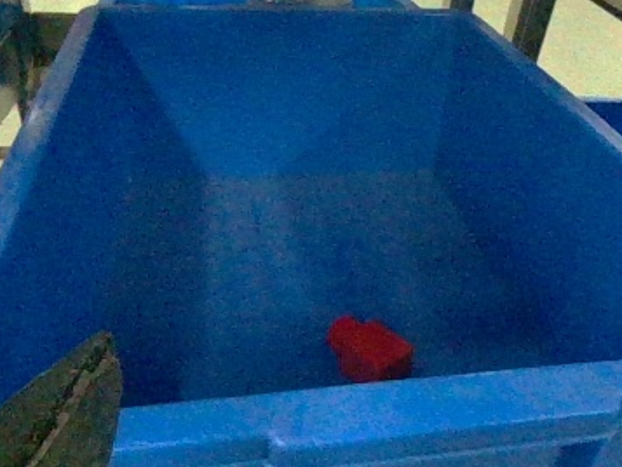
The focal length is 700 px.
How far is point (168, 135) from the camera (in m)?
0.659
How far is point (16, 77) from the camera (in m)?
0.967
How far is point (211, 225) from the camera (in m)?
0.624
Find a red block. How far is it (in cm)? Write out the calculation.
Position in the image: (371, 349)
Endpoints: (330, 349), (413, 349)
Size in the image = 413 − 330 = 83 px
Real size ≈ 5.9 cm
Depth = focal length × real size / size in the image = 700 × 5.9 / 83 = 49.8 cm
